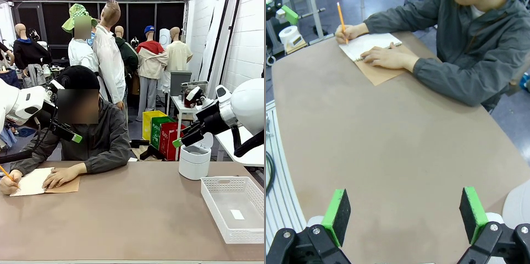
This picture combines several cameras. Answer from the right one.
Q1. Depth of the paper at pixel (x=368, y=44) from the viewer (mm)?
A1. 724 millimetres

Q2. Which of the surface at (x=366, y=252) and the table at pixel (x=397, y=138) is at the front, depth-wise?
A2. The surface at (x=366, y=252)

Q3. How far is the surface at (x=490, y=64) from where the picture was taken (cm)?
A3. 51.6 centimetres

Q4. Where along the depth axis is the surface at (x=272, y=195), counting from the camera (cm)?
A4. 56.7 centimetres

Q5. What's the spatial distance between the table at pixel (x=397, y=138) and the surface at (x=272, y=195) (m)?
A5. 0.476 metres

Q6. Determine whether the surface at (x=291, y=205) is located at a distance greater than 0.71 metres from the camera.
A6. No

